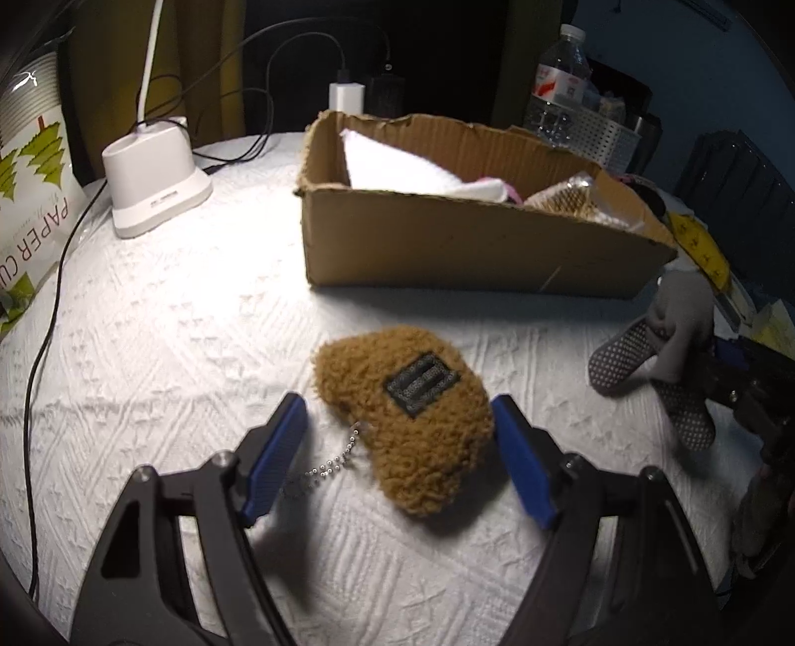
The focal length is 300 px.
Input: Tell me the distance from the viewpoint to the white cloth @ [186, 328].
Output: Approx. 13.5 centimetres
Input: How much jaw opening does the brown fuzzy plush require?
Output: Approx. 4.6 centimetres
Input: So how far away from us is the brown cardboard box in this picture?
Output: Approx. 13.5 centimetres
